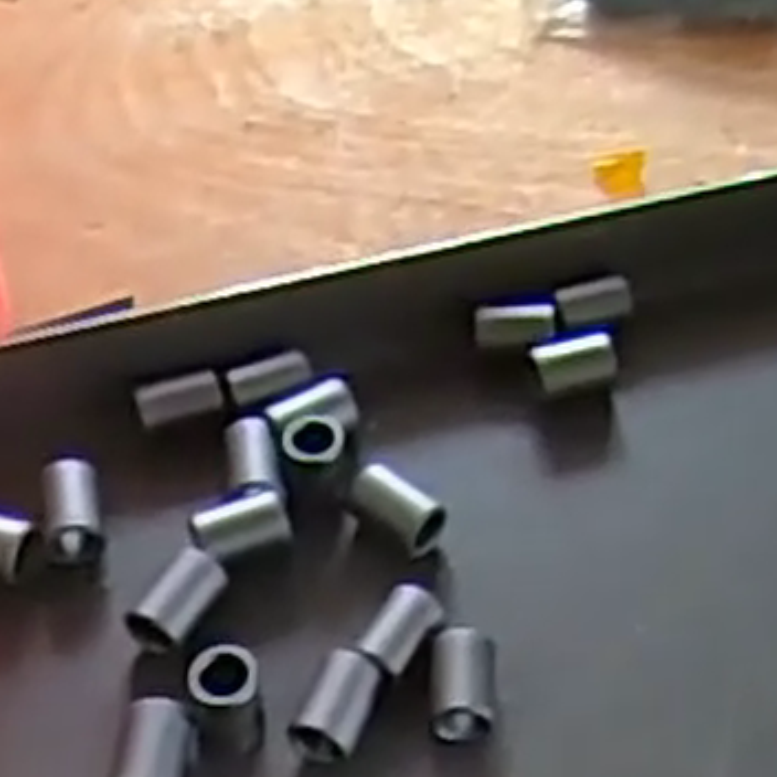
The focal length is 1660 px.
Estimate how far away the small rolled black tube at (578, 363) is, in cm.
41.4
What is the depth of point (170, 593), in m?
0.35
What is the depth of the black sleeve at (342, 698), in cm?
34.4
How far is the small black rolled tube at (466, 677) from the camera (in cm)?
34.9
